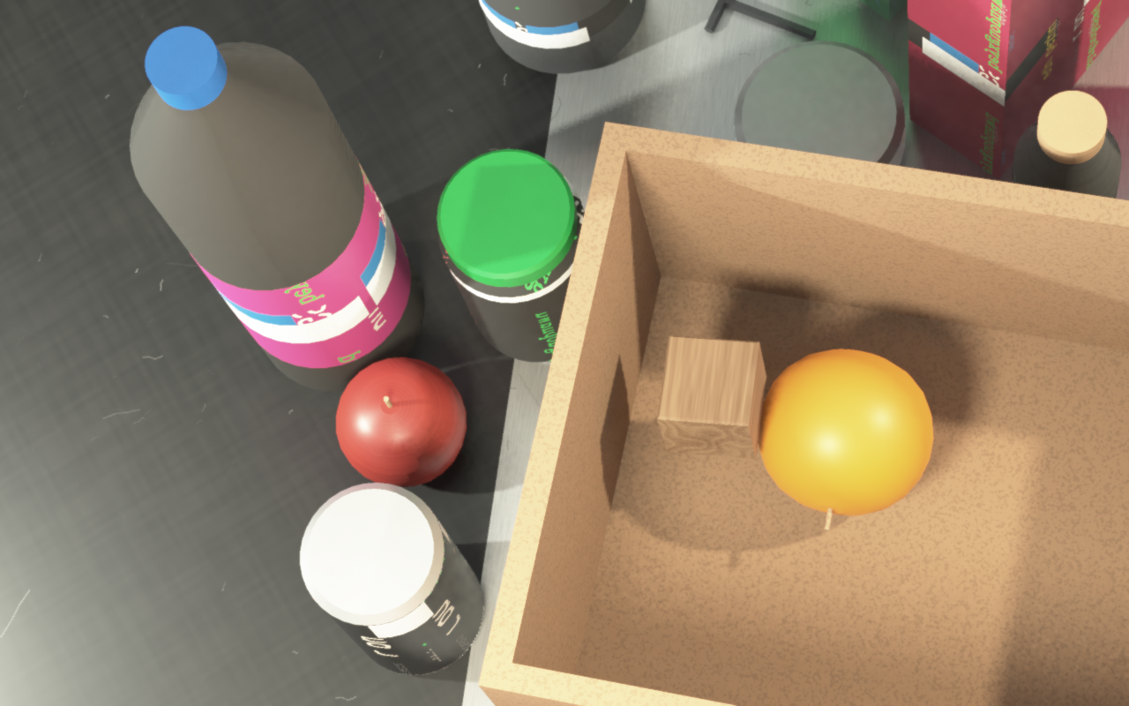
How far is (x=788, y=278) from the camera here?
1.315 meters

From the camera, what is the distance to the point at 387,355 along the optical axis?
4.400 ft

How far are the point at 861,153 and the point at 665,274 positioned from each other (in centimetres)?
11.5

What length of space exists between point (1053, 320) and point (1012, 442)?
2.48 inches

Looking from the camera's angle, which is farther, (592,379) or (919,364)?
(919,364)

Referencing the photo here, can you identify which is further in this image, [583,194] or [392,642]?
[583,194]

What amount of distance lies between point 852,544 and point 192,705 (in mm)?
334

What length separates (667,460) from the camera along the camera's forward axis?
1.323m

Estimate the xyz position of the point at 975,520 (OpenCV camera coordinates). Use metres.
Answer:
(0.199, 0.081, 1.294)

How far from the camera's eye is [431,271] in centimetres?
137.5

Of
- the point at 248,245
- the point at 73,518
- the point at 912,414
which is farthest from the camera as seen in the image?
the point at 73,518

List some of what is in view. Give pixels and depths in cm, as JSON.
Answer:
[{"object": "bottle", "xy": [274, 206], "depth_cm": 113.9}, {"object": "can", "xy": [392, 578], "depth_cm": 119.9}]

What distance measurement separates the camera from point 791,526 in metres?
1.305

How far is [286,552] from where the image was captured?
1.339 m

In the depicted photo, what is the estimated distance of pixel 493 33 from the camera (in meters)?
1.391

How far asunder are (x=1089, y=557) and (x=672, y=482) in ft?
0.671

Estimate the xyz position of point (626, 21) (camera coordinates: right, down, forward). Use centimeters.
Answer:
(3.2, -17.0, 137.3)

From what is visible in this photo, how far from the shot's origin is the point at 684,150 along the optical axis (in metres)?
1.193
